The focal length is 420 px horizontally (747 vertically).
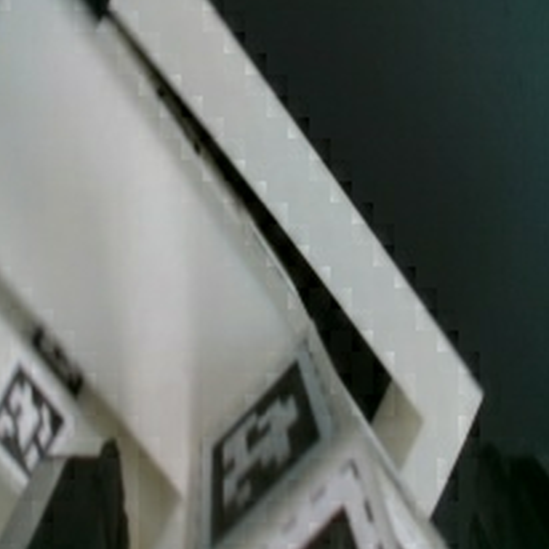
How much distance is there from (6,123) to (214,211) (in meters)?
0.04

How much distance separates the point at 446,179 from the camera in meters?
0.19

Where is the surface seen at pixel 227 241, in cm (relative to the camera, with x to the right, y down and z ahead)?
(-0.9, -0.4, 8.1)

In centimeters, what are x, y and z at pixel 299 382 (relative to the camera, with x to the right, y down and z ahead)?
(0.4, 1.1, 7.4)

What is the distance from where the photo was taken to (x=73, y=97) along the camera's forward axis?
73 mm

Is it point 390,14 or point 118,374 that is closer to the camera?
point 118,374

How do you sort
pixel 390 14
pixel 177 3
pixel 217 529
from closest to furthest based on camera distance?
1. pixel 217 529
2. pixel 177 3
3. pixel 390 14

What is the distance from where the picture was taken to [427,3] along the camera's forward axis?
0.18m

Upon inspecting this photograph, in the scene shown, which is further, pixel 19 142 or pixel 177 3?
pixel 177 3

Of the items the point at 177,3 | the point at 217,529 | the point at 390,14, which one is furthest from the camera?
the point at 390,14

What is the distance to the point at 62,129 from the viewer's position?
0.07 m

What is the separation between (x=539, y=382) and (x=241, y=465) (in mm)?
203

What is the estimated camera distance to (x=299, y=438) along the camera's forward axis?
0.212ft

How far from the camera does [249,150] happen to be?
0.483 ft

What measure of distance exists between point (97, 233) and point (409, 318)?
12.4cm

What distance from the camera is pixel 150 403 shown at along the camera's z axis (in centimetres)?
8.3

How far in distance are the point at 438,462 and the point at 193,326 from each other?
0.13m

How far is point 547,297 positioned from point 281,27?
15.2 centimetres

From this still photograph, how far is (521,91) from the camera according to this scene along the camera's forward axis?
19.4cm

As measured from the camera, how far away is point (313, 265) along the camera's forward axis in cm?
15.7

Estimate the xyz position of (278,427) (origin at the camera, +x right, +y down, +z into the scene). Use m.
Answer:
(0.001, 0.014, 0.070)

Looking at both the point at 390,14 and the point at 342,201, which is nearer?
the point at 342,201

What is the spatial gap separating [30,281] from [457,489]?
20.5cm
